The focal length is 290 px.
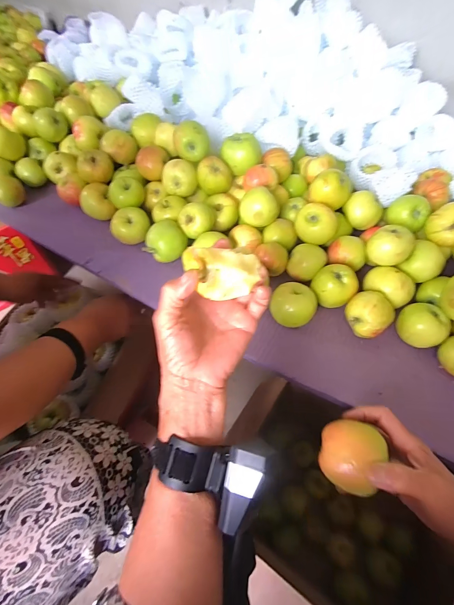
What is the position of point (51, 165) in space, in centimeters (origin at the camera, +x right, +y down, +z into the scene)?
(-34.7, -27.0, 57.5)

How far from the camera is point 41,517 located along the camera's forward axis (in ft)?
0.884

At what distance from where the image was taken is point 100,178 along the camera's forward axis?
1.798 ft

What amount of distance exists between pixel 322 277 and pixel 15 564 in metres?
0.459

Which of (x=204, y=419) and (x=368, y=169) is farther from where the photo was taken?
(x=368, y=169)

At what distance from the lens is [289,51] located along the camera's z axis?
61.9 centimetres

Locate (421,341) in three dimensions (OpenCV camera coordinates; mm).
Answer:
(274, 54, 412)

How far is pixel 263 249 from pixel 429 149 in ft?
1.459

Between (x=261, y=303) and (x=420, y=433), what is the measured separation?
0.278m

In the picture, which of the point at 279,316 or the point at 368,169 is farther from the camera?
the point at 368,169

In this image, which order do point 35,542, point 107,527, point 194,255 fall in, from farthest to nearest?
point 107,527
point 35,542
point 194,255

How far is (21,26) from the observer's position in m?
0.981

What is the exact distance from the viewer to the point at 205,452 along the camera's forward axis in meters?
0.240

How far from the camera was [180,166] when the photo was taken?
496 millimetres

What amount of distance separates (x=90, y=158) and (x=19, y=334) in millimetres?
350

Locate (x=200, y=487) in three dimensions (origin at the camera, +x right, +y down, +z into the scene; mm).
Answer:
(-22, 149, 235)

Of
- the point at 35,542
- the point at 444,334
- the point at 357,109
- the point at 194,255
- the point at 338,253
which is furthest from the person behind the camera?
the point at 357,109

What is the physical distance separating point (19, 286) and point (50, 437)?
334mm

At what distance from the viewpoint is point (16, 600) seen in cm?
25.8

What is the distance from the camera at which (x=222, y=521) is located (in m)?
0.232

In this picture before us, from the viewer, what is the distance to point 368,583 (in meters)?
0.569

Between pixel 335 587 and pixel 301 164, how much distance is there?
843mm

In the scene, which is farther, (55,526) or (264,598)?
(264,598)
